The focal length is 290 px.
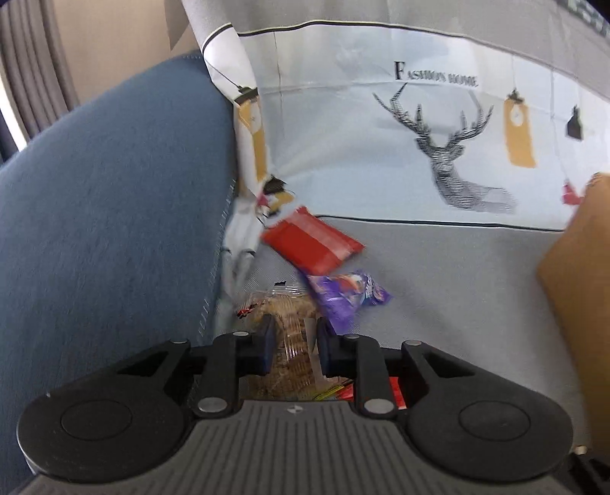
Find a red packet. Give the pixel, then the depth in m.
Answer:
[310, 243], 0.251 m

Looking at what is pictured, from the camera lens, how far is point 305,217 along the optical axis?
0.899 feet

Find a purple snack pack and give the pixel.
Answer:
(345, 293)

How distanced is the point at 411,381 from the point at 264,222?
0.780 feet

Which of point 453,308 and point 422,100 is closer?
point 453,308

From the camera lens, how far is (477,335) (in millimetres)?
186

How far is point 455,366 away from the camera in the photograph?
76 mm

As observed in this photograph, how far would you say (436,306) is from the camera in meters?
0.21

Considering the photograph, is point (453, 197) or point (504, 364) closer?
point (504, 364)

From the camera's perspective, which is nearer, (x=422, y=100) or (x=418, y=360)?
(x=418, y=360)

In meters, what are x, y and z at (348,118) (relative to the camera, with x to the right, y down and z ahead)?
(0.067, -0.177, 0.333)

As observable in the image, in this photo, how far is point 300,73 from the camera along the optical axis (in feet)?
1.03

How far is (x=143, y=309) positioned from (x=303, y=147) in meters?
0.30

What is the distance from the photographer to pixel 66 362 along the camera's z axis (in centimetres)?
6.7

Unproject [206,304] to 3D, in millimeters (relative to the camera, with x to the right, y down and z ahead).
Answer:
(-64, 35, 194)

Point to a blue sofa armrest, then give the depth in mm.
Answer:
(114,209), 113 mm

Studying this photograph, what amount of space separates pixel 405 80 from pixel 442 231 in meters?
0.22

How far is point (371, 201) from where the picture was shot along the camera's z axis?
303 millimetres

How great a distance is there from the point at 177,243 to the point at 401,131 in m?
0.31

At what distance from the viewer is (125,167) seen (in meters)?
0.13
